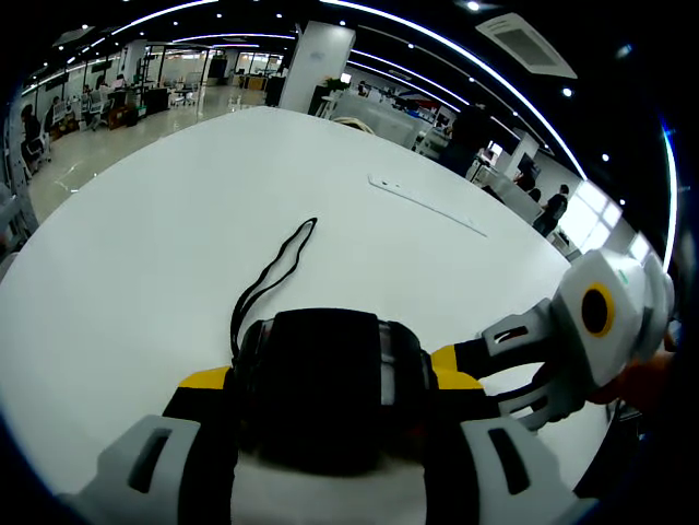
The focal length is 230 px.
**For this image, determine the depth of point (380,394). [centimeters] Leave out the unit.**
6.2

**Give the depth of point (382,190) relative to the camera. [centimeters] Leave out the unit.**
39.1

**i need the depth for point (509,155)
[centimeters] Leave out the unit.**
275.2

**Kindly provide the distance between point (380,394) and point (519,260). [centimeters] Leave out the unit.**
57.5

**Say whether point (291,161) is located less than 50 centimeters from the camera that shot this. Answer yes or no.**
yes

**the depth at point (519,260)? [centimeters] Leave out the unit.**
44.2

